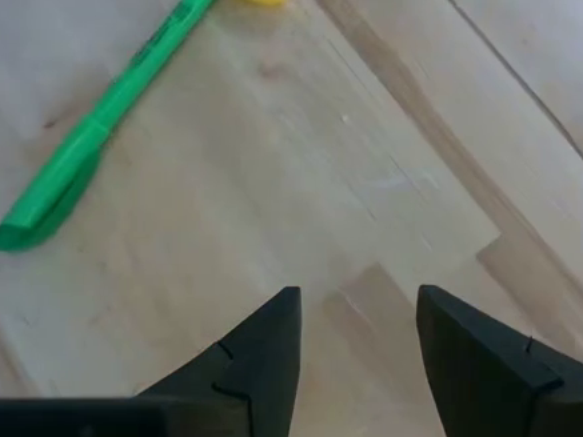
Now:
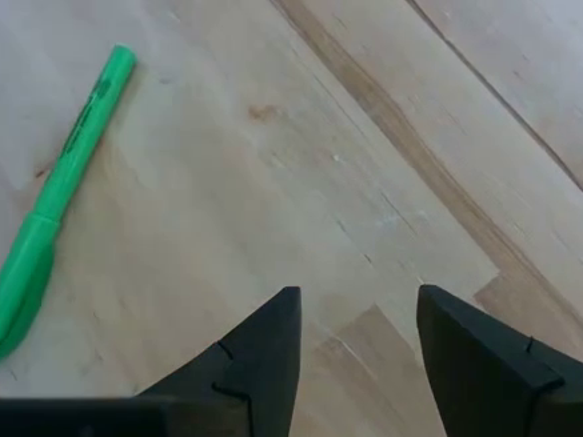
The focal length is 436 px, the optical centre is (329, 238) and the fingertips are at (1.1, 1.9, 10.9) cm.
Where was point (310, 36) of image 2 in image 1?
out of view
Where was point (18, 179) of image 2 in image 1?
[28, 131]
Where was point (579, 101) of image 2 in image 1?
out of view
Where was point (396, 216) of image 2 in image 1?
[402, 177]
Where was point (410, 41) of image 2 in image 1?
[421, 6]
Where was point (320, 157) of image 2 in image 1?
[329, 117]
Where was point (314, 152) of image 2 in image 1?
[322, 111]
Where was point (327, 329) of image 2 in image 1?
[331, 283]
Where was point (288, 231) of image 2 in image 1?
[295, 188]
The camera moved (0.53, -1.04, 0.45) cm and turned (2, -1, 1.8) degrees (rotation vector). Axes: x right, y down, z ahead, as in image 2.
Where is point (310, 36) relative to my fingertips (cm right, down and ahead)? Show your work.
Same point in image 1: out of view, so can't triangulate
Depth ≈ 18.0 cm
Right of the camera = (x - centre x) × depth / focal length = (310 - 329) × 18.0 / 436 = -0.8 cm
Down from the camera = (y - centre y) × depth / focal length = (36 - 238) × 18.0 / 436 = -8.3 cm
From the fingertips = (right, down, depth) - fingertips = (-0.8, -8.3, 18.0) - (1.1, 1.9, 10.9) = (-1.9, -10.2, 7.1) cm
Between the fingers? no
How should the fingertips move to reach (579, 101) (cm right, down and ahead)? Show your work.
Same point in image 1: out of view, so can't triangulate
Depth ≈ 16.9 cm
Right of the camera = (x - centre x) × depth / focal length = (579 - 329) × 16.9 / 436 = 9.7 cm
Down from the camera = (y - centre y) × depth / focal length = (101 - 238) × 16.9 / 436 = -5.3 cm
From the fingertips = (right, down, depth) - fingertips = (9.7, -5.3, 16.9) - (1.1, 1.9, 10.9) = (8.6, -7.2, 6.0) cm
Between the fingers? no
